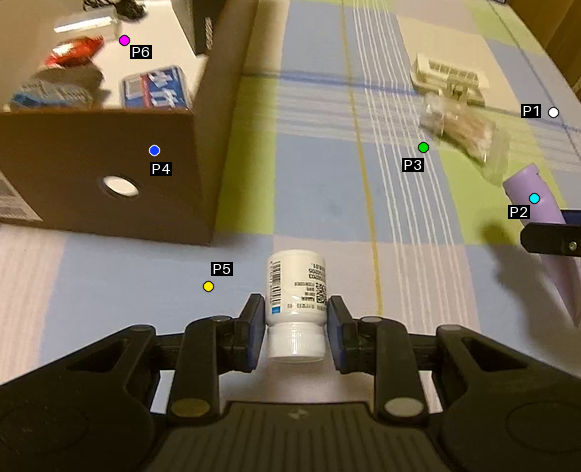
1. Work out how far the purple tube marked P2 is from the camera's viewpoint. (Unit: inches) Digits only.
7.5
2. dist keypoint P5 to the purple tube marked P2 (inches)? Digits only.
8.4
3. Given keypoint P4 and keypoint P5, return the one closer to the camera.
keypoint P4
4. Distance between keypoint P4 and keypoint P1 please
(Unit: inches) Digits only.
18.9
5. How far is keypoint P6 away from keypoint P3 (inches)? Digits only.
13.3
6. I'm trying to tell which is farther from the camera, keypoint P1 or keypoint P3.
keypoint P1
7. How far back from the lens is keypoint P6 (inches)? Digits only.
13.2
